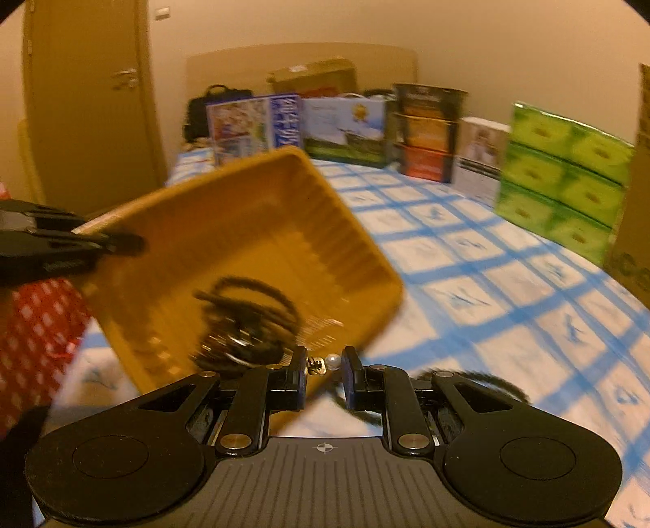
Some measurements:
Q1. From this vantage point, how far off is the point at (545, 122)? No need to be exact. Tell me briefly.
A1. The point at (545, 122) sits about 394 millimetres away.

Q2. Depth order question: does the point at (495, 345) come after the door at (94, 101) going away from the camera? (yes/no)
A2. No.

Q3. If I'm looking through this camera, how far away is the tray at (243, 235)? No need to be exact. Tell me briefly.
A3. 327 millimetres or so.

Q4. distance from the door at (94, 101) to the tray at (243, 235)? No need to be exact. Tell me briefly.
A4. I'd say 1779 millimetres.

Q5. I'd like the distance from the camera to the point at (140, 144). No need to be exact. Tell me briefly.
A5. 1393 millimetres or so.

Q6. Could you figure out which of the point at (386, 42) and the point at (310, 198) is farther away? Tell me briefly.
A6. The point at (386, 42), by depth.

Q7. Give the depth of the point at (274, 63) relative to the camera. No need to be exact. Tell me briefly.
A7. Approximately 1315 millimetres.

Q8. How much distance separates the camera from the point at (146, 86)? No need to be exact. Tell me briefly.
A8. That's 1209 millimetres.

